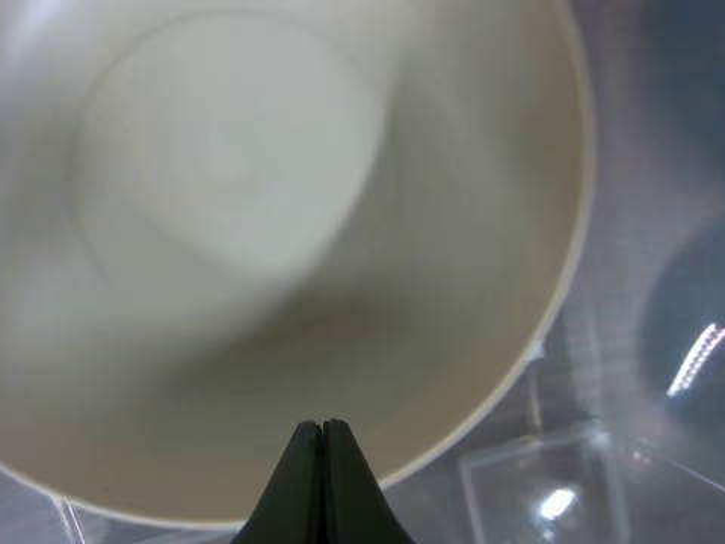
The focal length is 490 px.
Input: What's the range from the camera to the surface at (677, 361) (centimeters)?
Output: Approx. 23.8 cm.
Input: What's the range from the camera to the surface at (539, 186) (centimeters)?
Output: Approx. 14.6 cm.
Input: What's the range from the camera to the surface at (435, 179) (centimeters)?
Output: Approx. 16.9 cm.
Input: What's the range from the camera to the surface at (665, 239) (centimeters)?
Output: Approx. 22.8 cm.
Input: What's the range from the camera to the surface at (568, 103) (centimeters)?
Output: Approx. 13.6 cm.
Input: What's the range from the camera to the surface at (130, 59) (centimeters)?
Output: Approx. 16.5 cm.
